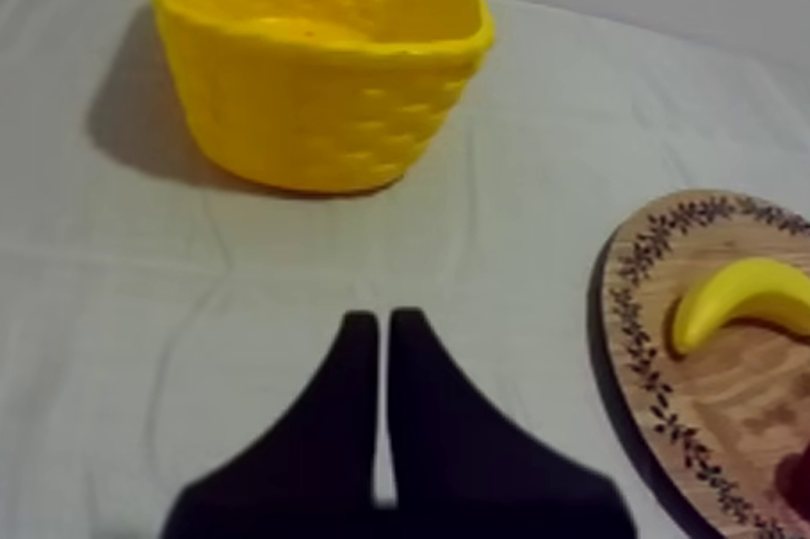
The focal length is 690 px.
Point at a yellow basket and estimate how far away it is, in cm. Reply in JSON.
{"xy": [383, 24], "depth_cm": 52.9}
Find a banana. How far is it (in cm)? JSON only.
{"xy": [757, 289], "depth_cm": 38.5}
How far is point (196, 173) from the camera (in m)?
0.410
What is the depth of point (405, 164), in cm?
41.4
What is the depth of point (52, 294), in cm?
32.3
